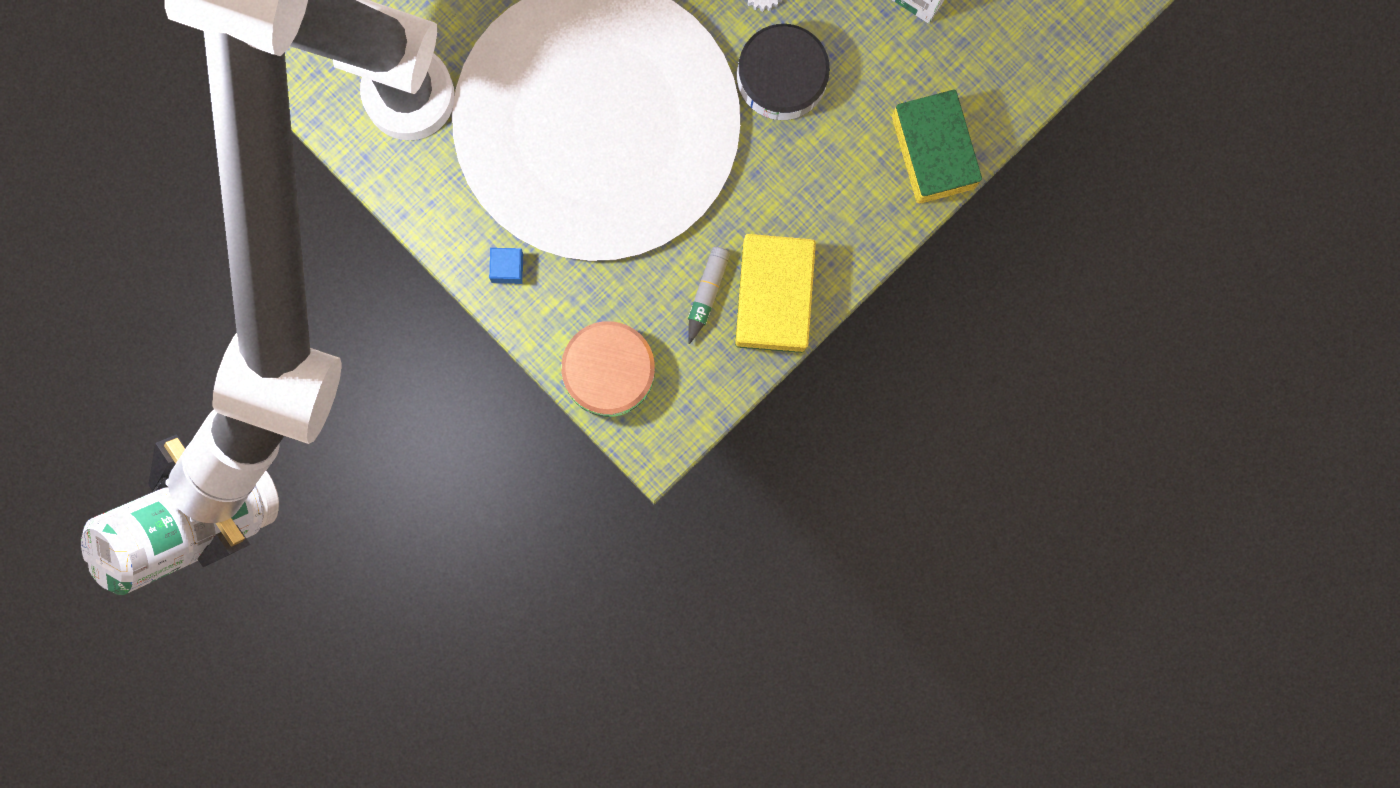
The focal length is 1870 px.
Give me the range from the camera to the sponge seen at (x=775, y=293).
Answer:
5.6 feet
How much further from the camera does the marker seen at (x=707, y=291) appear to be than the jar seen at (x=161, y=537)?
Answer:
1.0 feet
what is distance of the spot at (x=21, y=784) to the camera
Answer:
7.5 feet
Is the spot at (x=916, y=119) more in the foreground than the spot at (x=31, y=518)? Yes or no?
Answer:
Yes
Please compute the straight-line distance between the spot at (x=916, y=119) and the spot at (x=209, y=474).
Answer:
2.4 feet
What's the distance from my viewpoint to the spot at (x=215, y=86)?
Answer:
3.9 feet
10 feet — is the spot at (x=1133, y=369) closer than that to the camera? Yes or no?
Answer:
Yes
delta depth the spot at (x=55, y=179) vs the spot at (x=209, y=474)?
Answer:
3.3 feet
